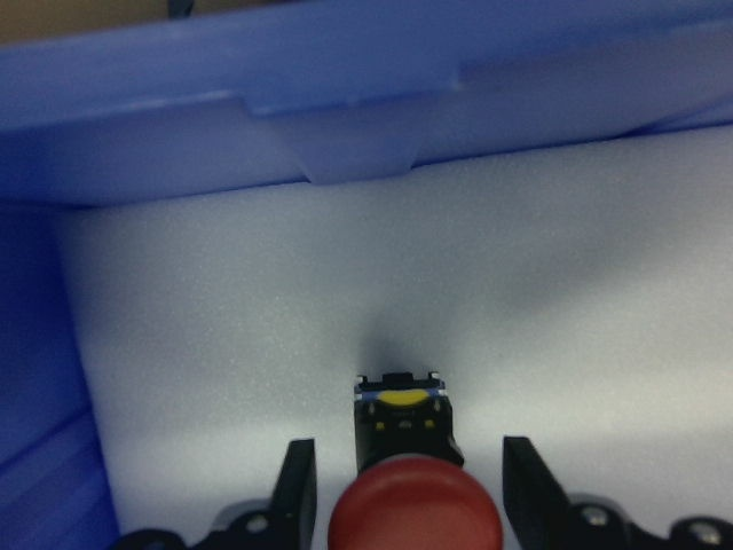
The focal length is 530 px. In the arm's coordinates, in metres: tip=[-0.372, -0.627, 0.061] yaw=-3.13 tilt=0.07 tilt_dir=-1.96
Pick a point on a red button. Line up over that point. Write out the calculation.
Red button: pixel (411, 509)
Spot straight below the gripper: (408, 466)
Gap right in the image ~ -0.004 m
Gap up in the image ~ 0.010 m, ignoring height (the point only appears below the landing spot because of the viewpoint)
Image right, in the arm's axes = (cos(yaw), sin(yaw)) = (cos(-3.13), sin(-3.13)) = (-1.000, -0.012)
Image up, in the arm's axes = (-sin(yaw), cos(yaw)) = (0.012, -1.000)
Move = gap right * image right + gap up * image up = -0.004 * (-1.000, -0.012) + 0.010 * (0.012, -1.000) = (0.004, -0.010) m
Target = tip + move = (-0.372, -0.627) + (0.004, -0.010) = (-0.368, -0.637) m
Length of the move = sqrt(0.004**2 + (-0.010)**2) = 0.011 m
Lined up already (within 0.02 m)? 0.011 < 0.02, so yes
